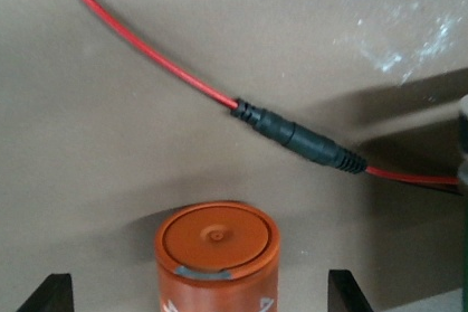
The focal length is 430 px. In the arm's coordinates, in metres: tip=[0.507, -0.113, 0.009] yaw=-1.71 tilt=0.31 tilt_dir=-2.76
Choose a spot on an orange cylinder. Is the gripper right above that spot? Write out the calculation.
Orange cylinder: pixel (216, 247)
Where the gripper would land: (203, 281)
Gap right in the picture ≈ 0.005 m
Gap up in the picture ≈ 0.020 m
Picture right, in the arm's axes = (cos(yaw), sin(yaw)) = (cos(-1.71), sin(-1.71)) = (-0.139, -0.990)
Picture up, in the arm's axes = (-sin(yaw), cos(yaw)) = (0.990, -0.139)
Move = gap right · picture right + gap up · picture up = 0.005 · (-0.139, -0.990) + 0.020 · (0.990, -0.139) = (0.019, -0.008) m
Goal = tip + move = (0.507, -0.113) + (0.019, -0.008) = (0.526, -0.121) m
Length of the move = √(0.019² + (-0.008)²) = 0.021 m
Lined up (within 0.02 m)? 0.021 ≥ 0.02, so no
